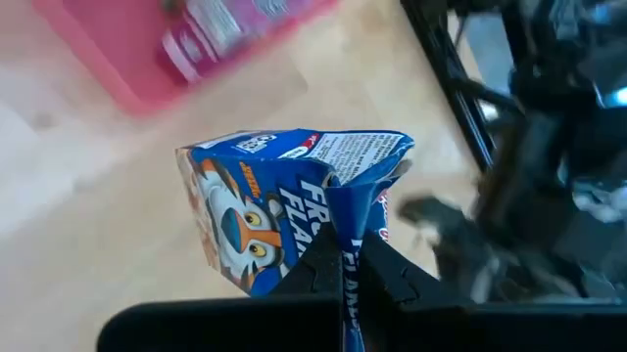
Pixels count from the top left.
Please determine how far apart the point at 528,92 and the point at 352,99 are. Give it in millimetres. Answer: 202 millimetres
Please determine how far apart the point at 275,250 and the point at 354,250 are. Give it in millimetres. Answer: 51 millimetres
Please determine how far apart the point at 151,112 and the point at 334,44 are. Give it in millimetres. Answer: 247 millimetres
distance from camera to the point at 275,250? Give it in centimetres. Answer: 13 centimetres
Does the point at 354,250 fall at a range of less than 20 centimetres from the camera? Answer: yes
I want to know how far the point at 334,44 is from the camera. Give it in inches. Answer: 16 inches
